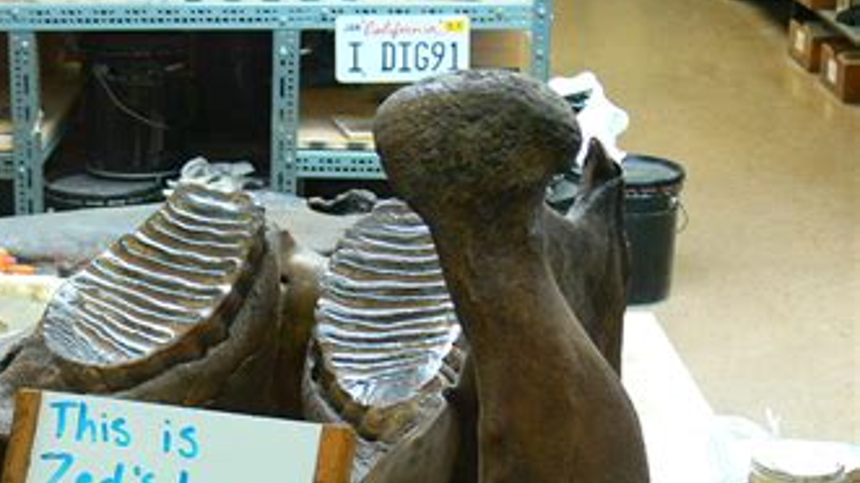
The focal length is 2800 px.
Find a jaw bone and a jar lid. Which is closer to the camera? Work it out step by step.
Jaw bone: pixel (489, 396), depth ≈ 198.8 cm
Jar lid: pixel (796, 463), depth ≈ 266.5 cm
Compare the depths: 198.8 < 266.5
Answer: jaw bone
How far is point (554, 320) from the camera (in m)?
1.991
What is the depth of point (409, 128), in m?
1.987
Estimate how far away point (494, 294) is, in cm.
197.9
